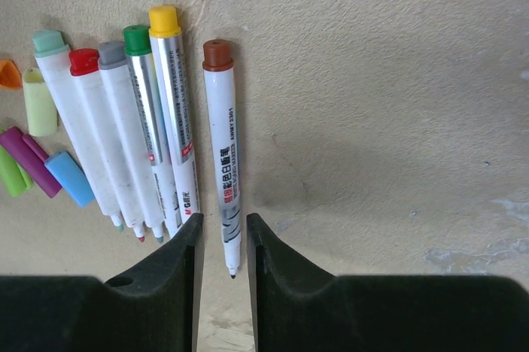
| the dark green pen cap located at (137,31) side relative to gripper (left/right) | left |
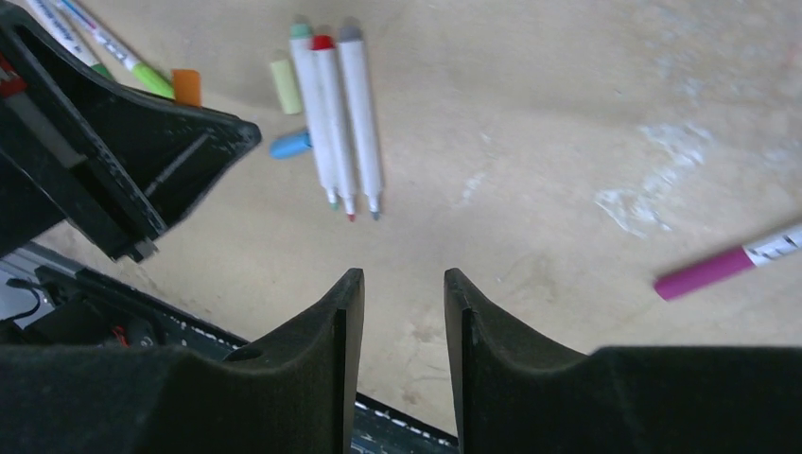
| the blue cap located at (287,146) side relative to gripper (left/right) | left |
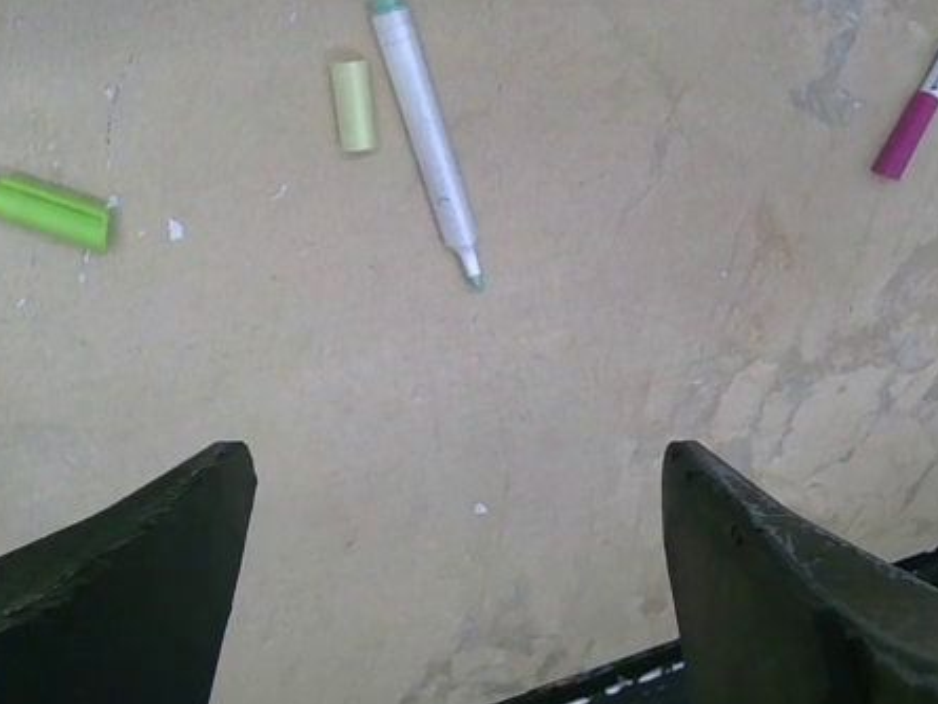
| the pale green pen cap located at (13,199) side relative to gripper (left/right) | left |
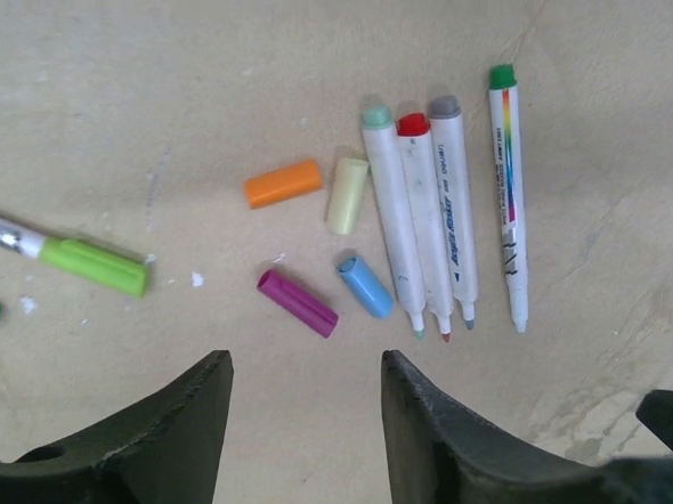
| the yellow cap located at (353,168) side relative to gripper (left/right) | right |
